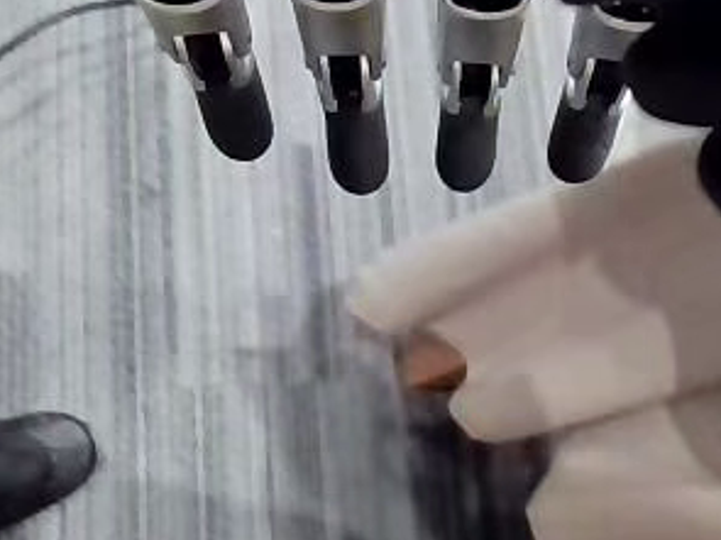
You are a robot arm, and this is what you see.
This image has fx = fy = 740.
In this picture, how far from the camera is the point at 370,438? I need it in inches.
25.8 in.
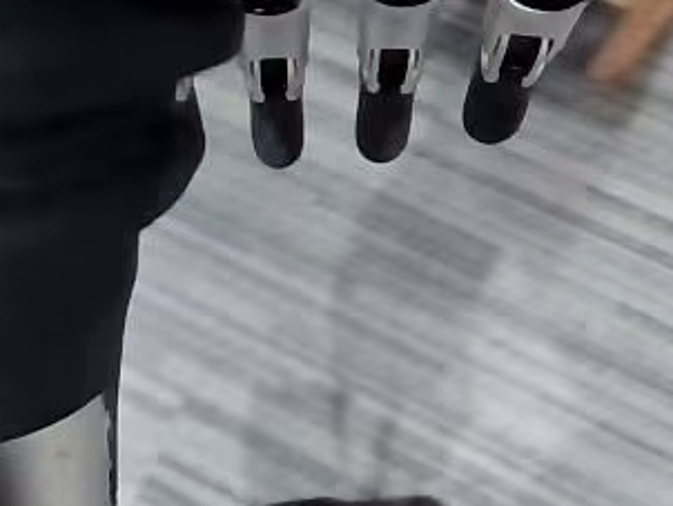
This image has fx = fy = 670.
In this picture, how far from the camera is the point at 625,125? I need it in inches.
23.2 in.
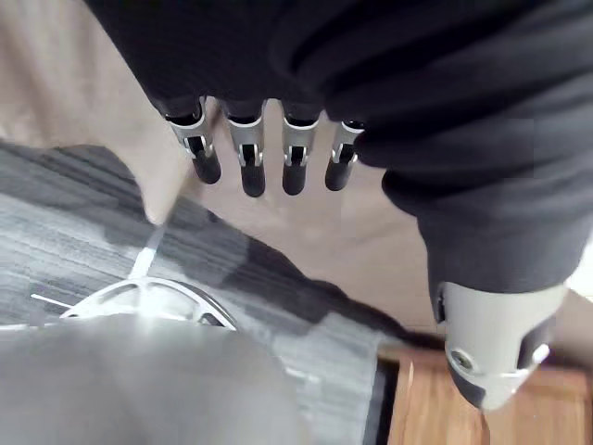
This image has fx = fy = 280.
In this picture, how far from the camera is the point at 108,407? I need it in inches.
4.8 in.
